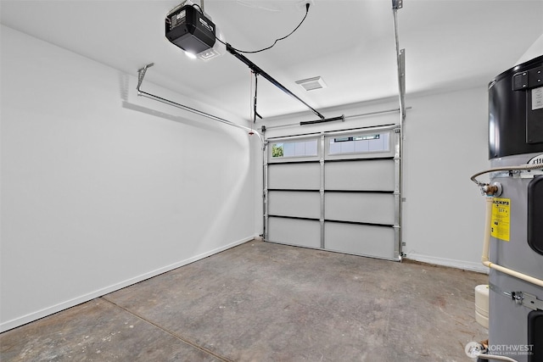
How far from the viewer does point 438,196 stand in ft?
11.5

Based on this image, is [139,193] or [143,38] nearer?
[143,38]

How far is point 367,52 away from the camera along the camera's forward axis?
240 centimetres

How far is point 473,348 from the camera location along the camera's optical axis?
1.24m

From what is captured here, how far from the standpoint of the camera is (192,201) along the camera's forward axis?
371 centimetres

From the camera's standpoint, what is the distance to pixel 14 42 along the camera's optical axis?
2025 millimetres

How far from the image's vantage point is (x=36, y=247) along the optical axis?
84.2 inches

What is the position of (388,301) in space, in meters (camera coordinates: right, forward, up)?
(1.29, 2.46, -1.33)

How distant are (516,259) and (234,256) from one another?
3.62 m

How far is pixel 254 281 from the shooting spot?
297cm

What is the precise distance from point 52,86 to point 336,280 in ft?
12.9

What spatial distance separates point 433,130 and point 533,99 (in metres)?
2.96

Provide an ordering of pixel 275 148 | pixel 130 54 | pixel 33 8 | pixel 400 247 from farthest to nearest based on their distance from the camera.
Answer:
pixel 275 148, pixel 400 247, pixel 130 54, pixel 33 8

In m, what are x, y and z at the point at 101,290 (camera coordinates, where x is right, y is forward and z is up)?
(-1.98, 2.59, -1.27)

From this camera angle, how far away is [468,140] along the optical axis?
3.30 metres

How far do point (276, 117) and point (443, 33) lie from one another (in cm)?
322

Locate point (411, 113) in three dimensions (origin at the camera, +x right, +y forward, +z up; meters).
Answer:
(2.33, 3.68, 1.12)

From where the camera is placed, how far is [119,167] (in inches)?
109

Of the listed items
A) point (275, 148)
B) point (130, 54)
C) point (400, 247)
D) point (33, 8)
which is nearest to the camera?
point (33, 8)

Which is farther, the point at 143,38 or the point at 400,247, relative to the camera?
the point at 400,247

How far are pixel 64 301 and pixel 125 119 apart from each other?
212 cm

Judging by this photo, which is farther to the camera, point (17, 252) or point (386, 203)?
point (386, 203)

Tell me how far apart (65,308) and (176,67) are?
115 inches
